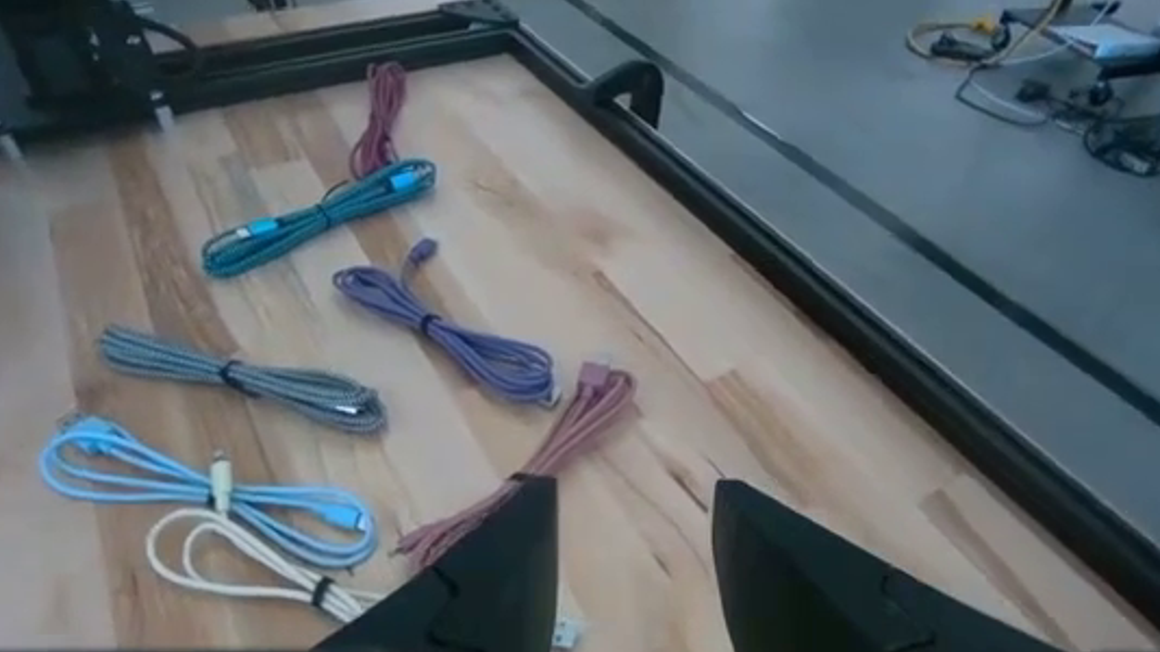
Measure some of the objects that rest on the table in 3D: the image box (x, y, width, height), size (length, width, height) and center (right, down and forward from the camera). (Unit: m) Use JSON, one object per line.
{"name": "purple cable", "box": [332, 239, 226, 167], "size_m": [0.158, 0.049, 0.015], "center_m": [-0.072, 0.000, 0.419]}

